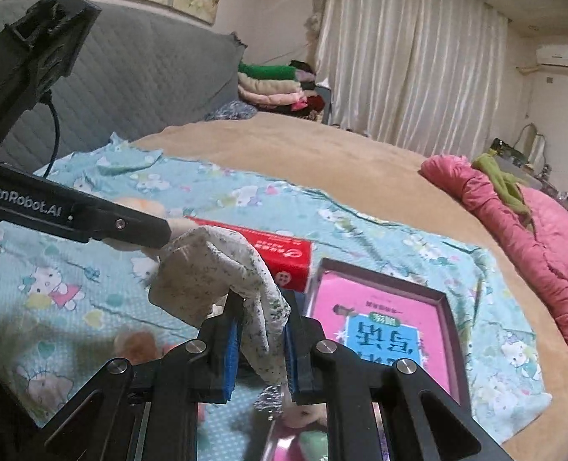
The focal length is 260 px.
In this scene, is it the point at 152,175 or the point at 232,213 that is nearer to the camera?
the point at 232,213

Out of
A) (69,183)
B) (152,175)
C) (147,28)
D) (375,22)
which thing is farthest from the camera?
(375,22)

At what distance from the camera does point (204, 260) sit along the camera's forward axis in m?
0.11

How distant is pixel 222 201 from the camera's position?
1.745ft

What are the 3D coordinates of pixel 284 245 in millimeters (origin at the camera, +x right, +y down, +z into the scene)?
(1, 18, 306)

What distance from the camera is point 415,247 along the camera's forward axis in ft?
1.74

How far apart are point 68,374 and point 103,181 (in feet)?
1.53

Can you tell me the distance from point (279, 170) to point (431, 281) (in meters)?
0.51

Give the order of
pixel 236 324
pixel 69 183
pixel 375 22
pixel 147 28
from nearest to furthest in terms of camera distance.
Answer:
1. pixel 236 324
2. pixel 69 183
3. pixel 147 28
4. pixel 375 22

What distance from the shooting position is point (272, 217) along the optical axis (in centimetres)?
52.6

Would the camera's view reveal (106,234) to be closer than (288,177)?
Yes

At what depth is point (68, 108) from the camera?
1.642ft

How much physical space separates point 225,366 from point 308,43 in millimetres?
2979

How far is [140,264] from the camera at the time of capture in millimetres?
335

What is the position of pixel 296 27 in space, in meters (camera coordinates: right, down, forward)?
(0.178, -2.163, 2.148)

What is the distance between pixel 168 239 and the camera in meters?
0.14

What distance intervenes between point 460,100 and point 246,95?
2364 millimetres

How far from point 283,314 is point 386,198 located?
2.368 feet

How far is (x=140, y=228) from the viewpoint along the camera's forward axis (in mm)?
123

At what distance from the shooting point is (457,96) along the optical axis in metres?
2.14

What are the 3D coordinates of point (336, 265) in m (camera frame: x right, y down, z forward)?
(0.078, 0.051, 0.379)

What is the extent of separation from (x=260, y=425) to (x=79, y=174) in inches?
24.11

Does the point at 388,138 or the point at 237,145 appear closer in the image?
the point at 237,145
